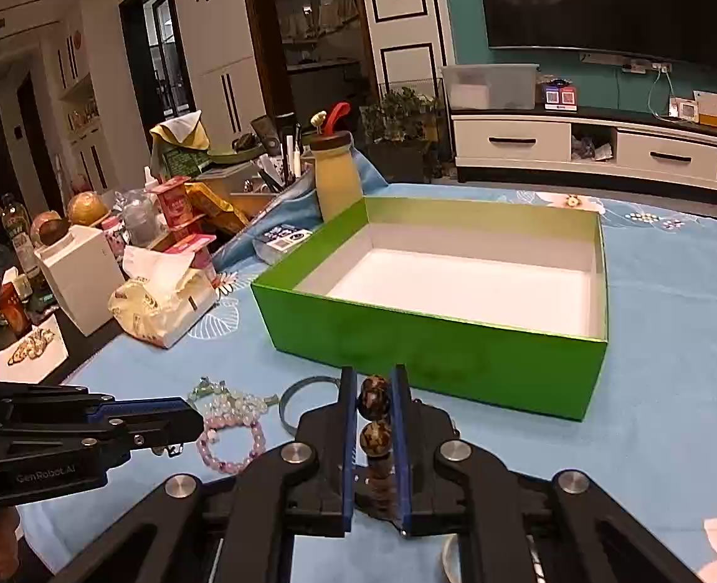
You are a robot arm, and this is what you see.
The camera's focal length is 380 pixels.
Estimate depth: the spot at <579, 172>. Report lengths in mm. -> The depth is 1607 mm.
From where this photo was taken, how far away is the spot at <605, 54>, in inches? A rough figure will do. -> Roughly 56 in.
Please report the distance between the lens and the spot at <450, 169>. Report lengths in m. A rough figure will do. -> Somewhere near 2.02 m.
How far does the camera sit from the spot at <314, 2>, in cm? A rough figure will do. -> About 337 cm from the camera.
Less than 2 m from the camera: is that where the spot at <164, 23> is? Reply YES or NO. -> NO.
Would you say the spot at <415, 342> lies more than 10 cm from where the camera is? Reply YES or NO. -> YES.
